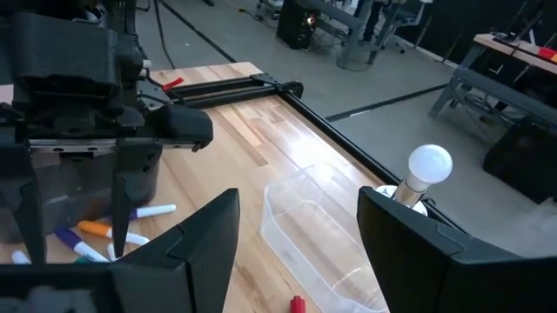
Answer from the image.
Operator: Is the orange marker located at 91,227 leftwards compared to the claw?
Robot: Yes.
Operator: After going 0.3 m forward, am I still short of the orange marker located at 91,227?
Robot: No.
